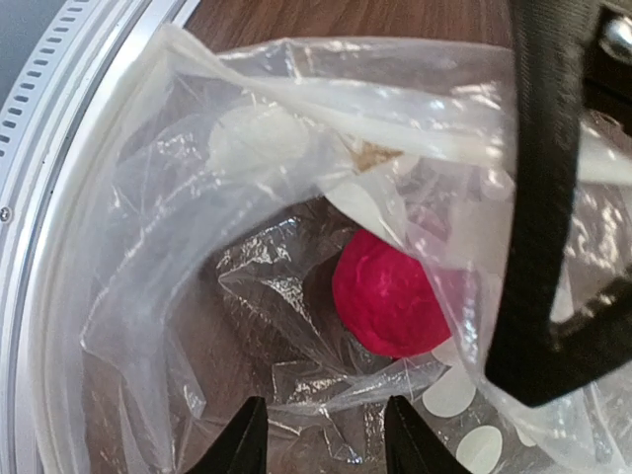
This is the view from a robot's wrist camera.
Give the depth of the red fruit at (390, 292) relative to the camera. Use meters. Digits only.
0.153

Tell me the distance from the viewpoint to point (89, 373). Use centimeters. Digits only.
16.9

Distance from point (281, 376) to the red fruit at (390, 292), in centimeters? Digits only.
9.1

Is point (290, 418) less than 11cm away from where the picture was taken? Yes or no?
no

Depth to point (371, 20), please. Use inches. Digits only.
9.0

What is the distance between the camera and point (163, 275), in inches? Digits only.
7.3

